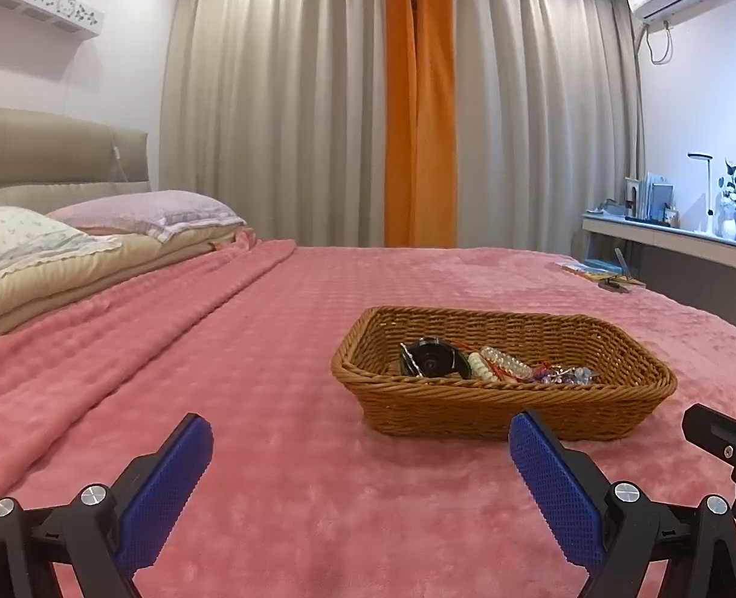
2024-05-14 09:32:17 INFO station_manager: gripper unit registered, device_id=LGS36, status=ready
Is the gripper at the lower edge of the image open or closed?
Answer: The gripper is open.
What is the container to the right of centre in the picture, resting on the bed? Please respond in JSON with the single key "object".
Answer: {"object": "brown woven basket"}
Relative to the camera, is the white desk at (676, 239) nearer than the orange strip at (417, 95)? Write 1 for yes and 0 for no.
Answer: 1
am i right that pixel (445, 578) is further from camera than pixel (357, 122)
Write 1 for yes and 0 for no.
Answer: 0
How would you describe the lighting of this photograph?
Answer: The scene is evenly lit by indoor lighting and is clearly visible.
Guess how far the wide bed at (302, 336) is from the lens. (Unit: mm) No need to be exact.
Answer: Around 508 millimetres
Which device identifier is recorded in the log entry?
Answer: LGS36
